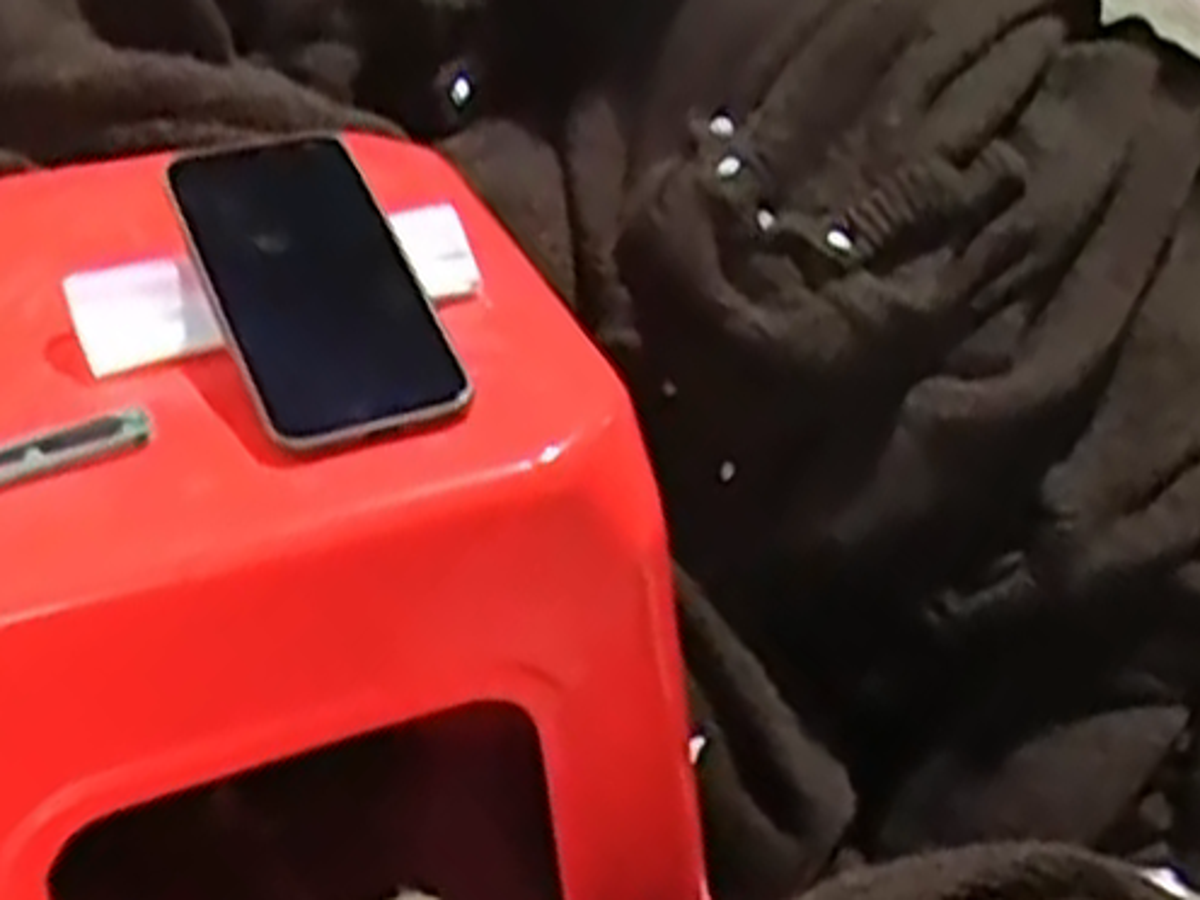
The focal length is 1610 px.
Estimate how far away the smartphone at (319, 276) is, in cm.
61.7
